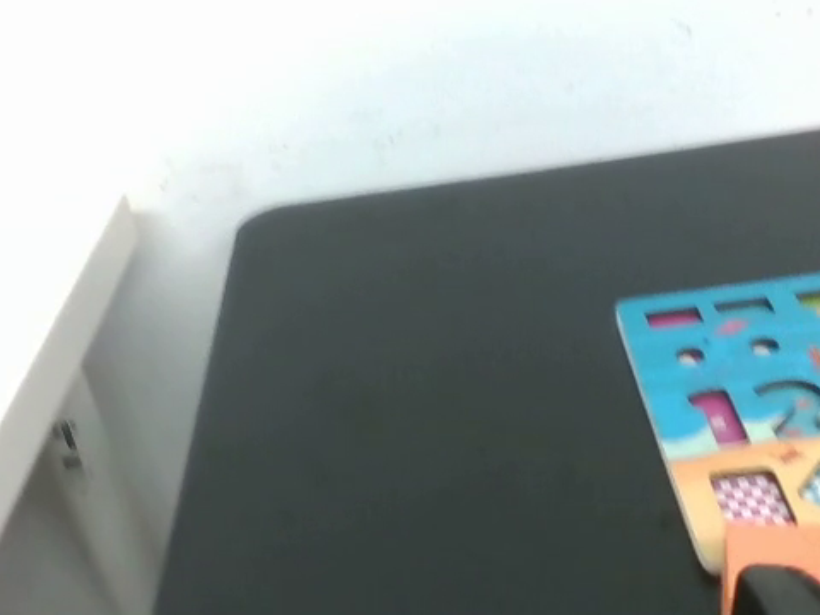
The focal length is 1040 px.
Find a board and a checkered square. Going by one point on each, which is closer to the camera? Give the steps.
Board: at (798, 395), depth ≈ 45.1 cm
Checkered square: at (749, 497), depth ≈ 40.3 cm
Compare the depths: 40.3 < 45.1
Closer to the camera: checkered square
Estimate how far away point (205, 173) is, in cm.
66.7
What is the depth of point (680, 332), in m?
0.498
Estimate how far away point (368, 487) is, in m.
0.435
